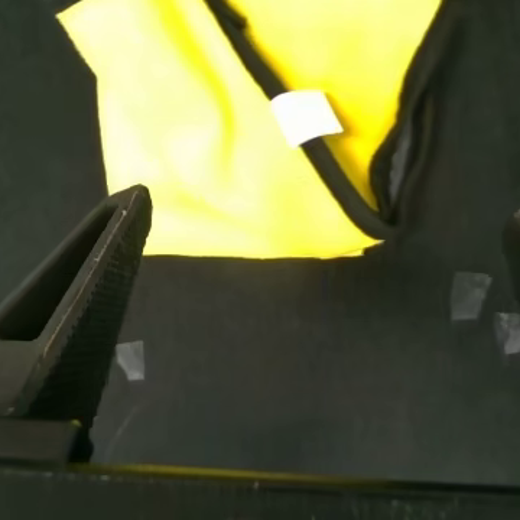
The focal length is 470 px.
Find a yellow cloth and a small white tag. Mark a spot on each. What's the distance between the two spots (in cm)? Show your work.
Yellow cloth: pixel (194, 143), depth ≈ 19.9 cm
Small white tag: pixel (302, 110), depth ≈ 20.0 cm
Offset across the image ≈ 4.9 cm
Depth offset = 20.0 - 19.9 = 0.1 cm
Distance = √(offset across the image² + depth offset²) = √(4.9² + 0.1²) = 4.9 cm
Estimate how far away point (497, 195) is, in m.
0.25
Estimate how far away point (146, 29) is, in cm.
17.6
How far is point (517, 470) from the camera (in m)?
0.29
